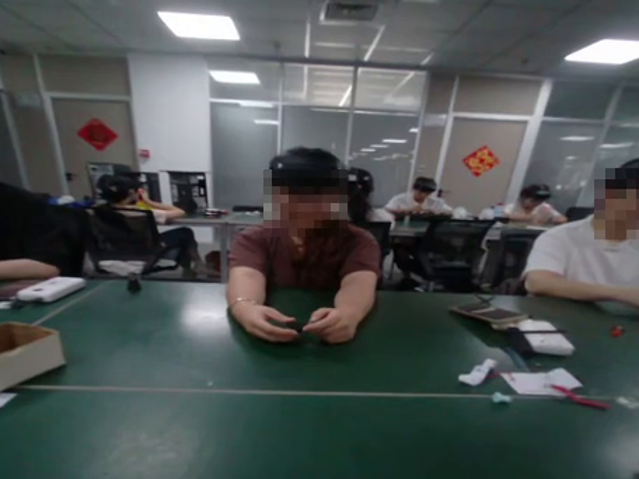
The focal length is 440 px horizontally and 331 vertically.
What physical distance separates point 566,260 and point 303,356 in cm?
100.3

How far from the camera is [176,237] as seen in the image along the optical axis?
309.1cm

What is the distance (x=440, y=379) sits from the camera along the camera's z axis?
0.613 metres

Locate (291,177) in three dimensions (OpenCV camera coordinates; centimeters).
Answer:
(-7.0, -18.8, 114.0)

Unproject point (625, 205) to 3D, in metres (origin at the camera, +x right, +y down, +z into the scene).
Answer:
(0.886, -0.118, 1.339)

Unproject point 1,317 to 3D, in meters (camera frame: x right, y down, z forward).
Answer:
(-0.630, 0.203, 0.829)

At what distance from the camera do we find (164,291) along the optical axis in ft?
3.431

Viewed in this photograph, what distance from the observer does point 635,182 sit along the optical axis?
4.319 ft

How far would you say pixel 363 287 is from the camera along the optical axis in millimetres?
1004

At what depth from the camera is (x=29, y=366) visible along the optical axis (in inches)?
21.30

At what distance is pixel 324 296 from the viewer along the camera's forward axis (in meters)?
1.132

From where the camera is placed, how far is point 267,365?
0.647m

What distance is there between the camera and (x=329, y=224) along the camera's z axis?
1196 mm
